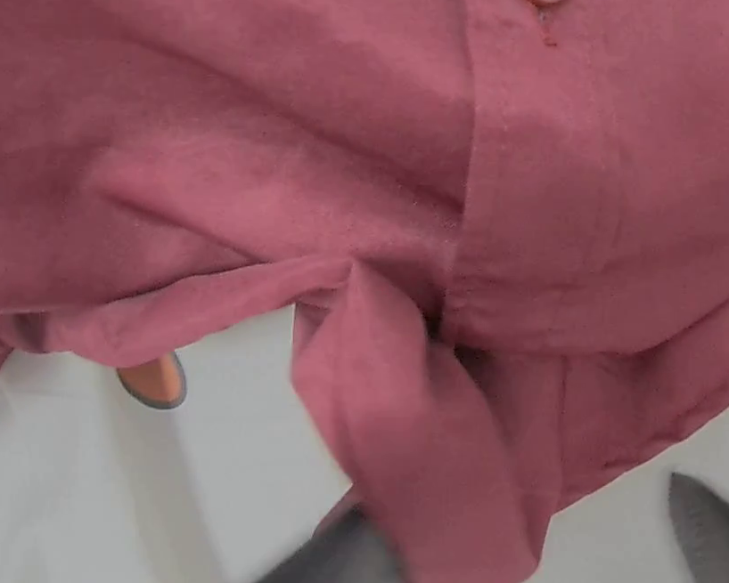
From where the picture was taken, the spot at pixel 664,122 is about six centimetres away.
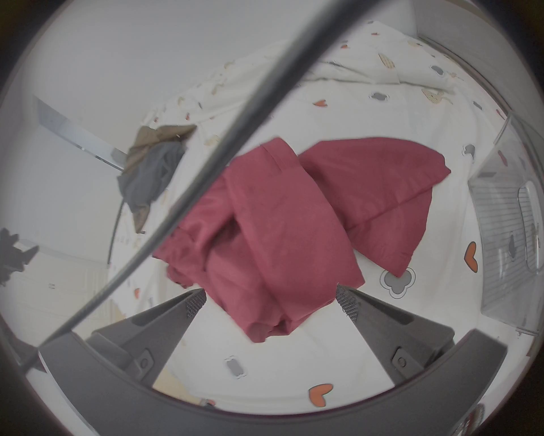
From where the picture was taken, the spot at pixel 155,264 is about thirty-five centimetres away.
